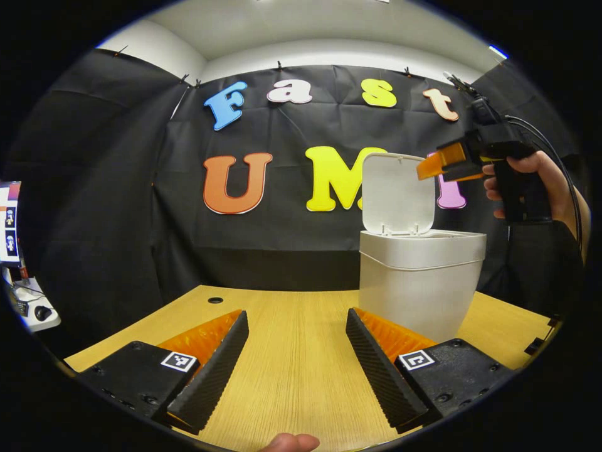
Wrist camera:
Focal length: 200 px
What's the distance from my viewpoint to the white garbage bin located at (418, 282)? Roughly is fine.
=> Approx. 22 centimeters
How distant is the wooden desktop located at (290, 376) from the point at (241, 156)? Roughly is fine.
=> Approx. 82 centimeters
What distance is the wooden desktop located at (290, 376) from the camera at? Roughly is fine.
=> Approx. 25 centimeters
Measure the point at (306, 301) to the white garbage bin located at (418, 282), straight line. Roughly is fine.
=> Approx. 46 centimeters
